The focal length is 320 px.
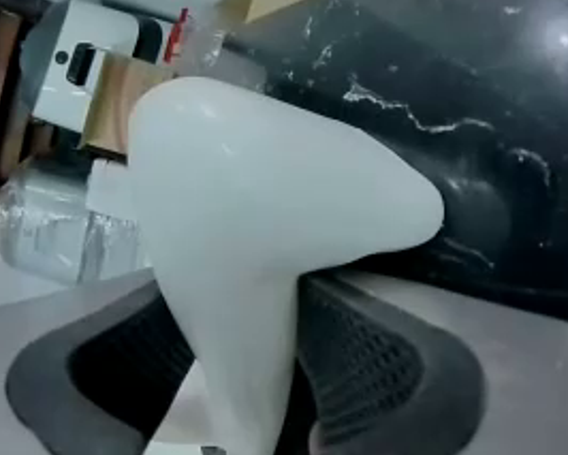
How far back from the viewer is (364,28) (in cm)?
12.3

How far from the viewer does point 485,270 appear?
82mm

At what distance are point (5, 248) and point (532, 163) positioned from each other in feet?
5.60

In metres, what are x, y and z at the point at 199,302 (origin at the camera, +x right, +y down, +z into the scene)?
(-0.024, 0.023, 0.099)

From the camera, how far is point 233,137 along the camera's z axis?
80 mm

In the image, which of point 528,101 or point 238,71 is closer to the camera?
point 528,101

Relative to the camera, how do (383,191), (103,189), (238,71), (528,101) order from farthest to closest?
(103,189) → (238,71) → (383,191) → (528,101)

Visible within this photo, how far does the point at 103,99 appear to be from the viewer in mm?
859

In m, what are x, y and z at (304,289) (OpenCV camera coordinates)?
(0.006, 0.020, 0.109)

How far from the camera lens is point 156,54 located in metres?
1.03

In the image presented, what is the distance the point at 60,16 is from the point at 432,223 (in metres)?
1.37

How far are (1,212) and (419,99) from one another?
1.62 m

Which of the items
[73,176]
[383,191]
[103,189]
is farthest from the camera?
[73,176]

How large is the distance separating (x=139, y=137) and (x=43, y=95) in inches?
50.11

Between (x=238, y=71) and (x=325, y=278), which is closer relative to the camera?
(x=325, y=278)

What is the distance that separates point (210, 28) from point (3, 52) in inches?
65.24

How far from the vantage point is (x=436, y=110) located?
94 millimetres

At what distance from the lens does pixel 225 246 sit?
9.0cm

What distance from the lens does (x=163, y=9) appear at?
104.2 centimetres

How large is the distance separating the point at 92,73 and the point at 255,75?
1082 millimetres

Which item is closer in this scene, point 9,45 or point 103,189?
point 103,189

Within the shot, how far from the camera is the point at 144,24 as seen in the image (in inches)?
38.78

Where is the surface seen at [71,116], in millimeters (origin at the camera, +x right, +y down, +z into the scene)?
(-818, -373, 1031)
